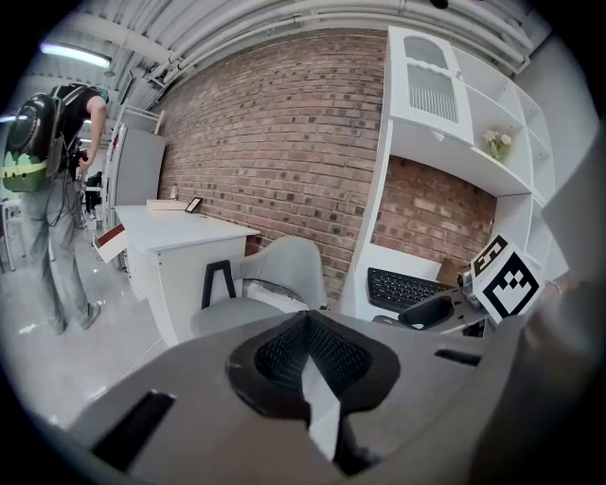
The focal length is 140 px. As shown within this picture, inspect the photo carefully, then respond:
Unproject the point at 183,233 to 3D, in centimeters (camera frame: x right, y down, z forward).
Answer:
(-51.1, -2.9, 50.0)

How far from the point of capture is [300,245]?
699 millimetres

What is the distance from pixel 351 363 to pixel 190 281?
2.081 feet

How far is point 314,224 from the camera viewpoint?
756 millimetres

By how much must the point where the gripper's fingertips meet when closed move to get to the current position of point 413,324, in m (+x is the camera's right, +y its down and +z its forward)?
(0.177, 0.089, 0.077)

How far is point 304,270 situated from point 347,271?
0.815 ft

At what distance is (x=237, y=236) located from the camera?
2.218 ft

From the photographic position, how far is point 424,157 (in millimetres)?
447

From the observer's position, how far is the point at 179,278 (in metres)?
0.421

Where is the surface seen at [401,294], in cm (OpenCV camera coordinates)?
(22.5, 12.5, 28.5)

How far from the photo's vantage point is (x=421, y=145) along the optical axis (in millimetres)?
379

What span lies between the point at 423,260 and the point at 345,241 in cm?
39.3

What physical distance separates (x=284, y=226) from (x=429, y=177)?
81.4 cm

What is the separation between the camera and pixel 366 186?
2.131 ft

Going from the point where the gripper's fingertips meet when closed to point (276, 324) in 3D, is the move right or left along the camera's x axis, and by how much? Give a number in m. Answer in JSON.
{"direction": "left", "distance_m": 0.027}

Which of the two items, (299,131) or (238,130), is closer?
(299,131)

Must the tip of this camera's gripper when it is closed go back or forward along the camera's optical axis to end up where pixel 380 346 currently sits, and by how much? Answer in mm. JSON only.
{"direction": "back", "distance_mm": 53}

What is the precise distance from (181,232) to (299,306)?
741mm

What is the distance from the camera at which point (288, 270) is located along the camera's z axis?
0.695 metres

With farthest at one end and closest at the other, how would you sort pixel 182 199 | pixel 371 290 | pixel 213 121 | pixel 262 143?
pixel 182 199, pixel 213 121, pixel 262 143, pixel 371 290

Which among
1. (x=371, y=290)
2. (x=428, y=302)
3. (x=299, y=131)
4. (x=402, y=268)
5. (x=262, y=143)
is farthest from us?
(x=262, y=143)

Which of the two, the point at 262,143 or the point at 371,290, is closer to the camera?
the point at 371,290

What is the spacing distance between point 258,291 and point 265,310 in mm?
307

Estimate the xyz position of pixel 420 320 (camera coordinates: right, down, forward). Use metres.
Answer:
(0.194, 0.134, 0.181)

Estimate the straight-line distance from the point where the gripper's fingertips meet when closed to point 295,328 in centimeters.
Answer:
2.6

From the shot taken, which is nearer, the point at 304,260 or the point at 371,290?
the point at 371,290

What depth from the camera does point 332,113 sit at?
63.1cm
